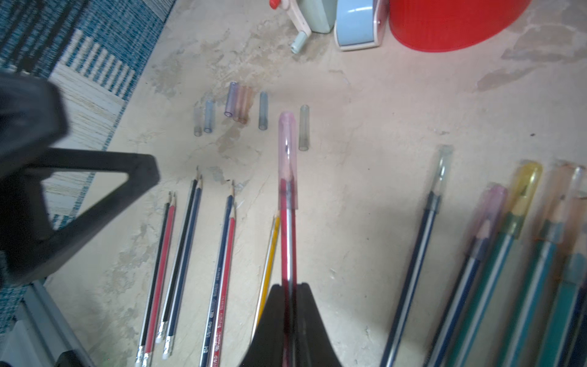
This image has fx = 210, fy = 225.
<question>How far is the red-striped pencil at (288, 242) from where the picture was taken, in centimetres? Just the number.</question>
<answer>9.8</answer>
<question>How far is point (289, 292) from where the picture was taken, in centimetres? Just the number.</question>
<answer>8.8</answer>
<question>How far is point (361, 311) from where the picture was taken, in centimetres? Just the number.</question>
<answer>15.2</answer>
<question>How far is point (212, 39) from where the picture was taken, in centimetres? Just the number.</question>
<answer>35.6</answer>
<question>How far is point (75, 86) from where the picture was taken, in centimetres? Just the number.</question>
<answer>39.6</answer>
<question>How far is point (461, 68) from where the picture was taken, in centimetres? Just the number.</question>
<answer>17.1</answer>
